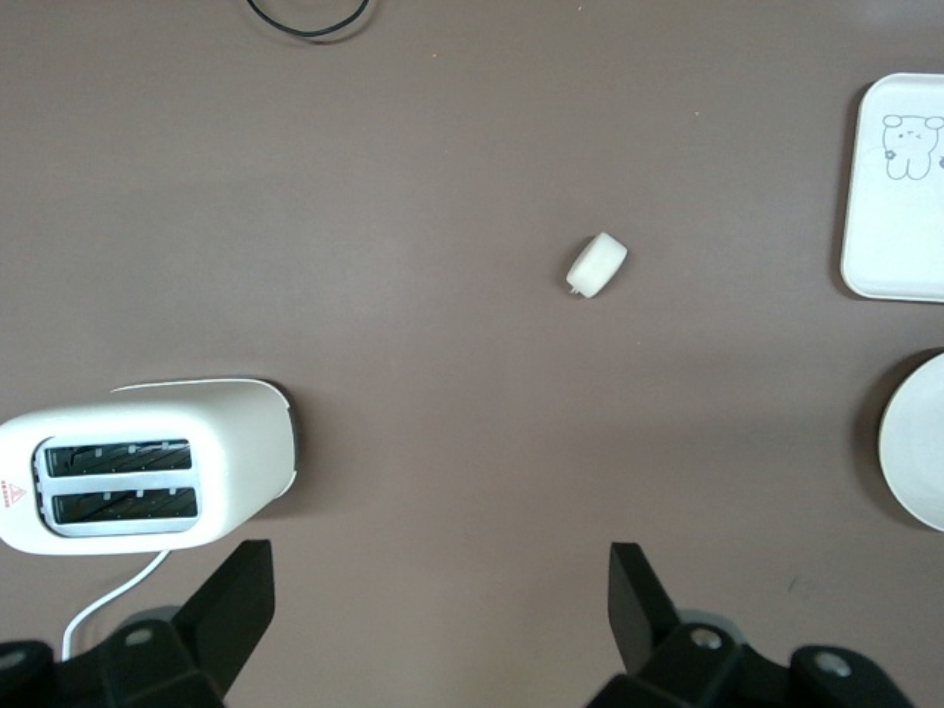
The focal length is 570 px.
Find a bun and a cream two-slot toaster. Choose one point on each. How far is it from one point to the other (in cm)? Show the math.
Bun: pixel (596, 267), depth ≈ 56.5 cm
Cream two-slot toaster: pixel (142, 480), depth ≈ 50.2 cm
Offset in the image plane ≈ 45.9 cm
Depth offset = 56.5 - 50.2 = 6.3 cm
Straight-line distance = sqrt(offset in the image plane^2 + depth offset^2) = sqrt(45.9^2 + 6.3^2) = 46.3 cm
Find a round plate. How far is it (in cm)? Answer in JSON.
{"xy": [918, 462], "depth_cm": 59.7}
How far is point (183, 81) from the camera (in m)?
0.601
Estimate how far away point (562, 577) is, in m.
0.628
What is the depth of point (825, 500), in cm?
60.9
